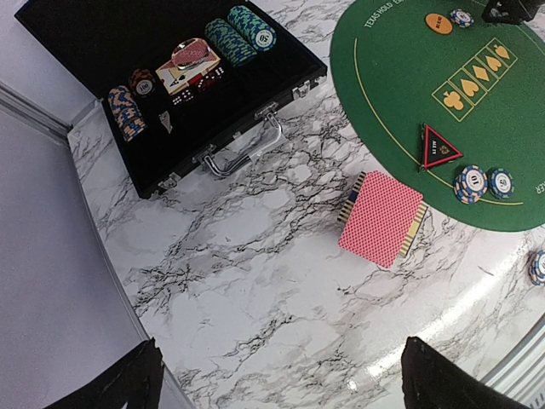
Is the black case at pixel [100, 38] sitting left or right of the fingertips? left
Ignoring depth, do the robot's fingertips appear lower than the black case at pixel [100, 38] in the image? yes
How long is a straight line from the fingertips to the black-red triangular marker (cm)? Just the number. 32.6
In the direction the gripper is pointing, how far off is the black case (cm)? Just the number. 31.0
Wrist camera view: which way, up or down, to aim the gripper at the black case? up
